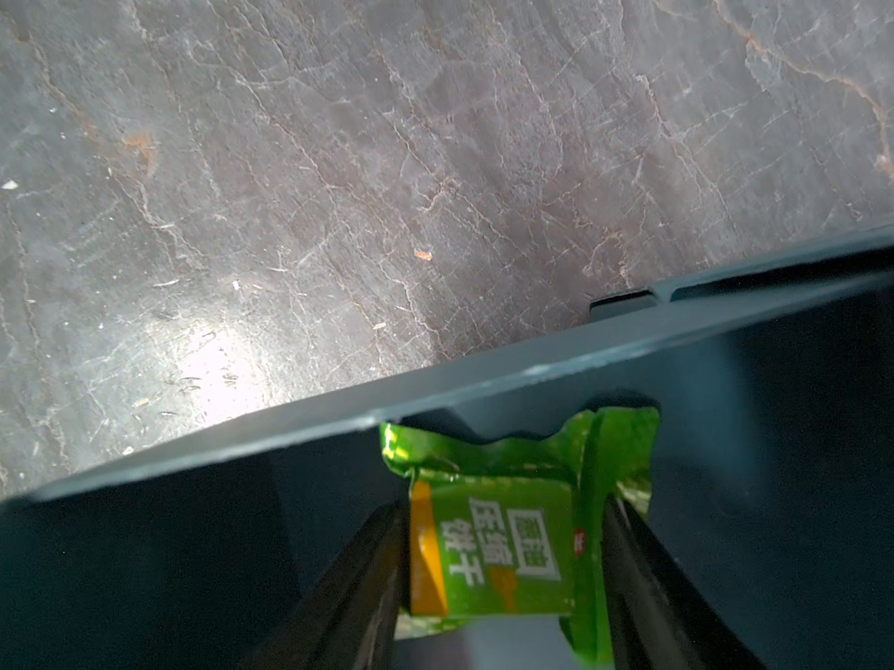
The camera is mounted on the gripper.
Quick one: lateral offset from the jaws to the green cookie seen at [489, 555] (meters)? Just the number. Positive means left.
0.002
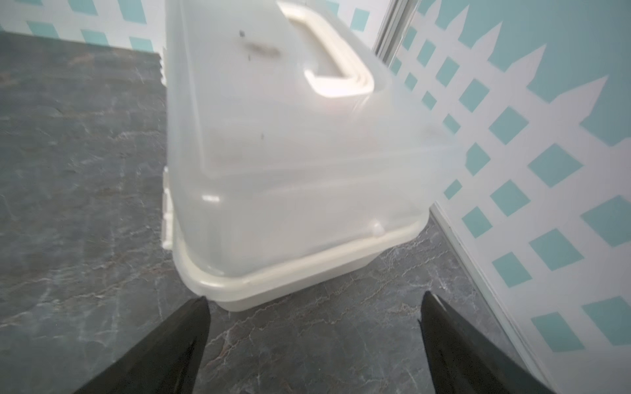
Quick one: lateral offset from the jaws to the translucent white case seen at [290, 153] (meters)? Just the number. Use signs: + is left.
0.009
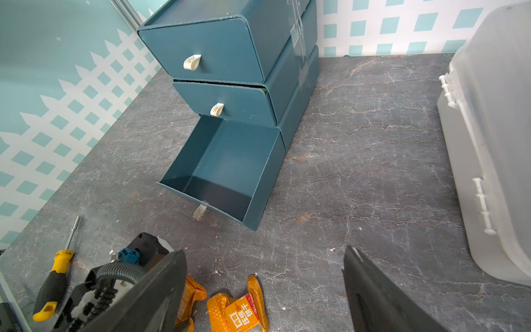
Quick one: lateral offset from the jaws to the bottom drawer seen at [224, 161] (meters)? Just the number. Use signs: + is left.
0.081
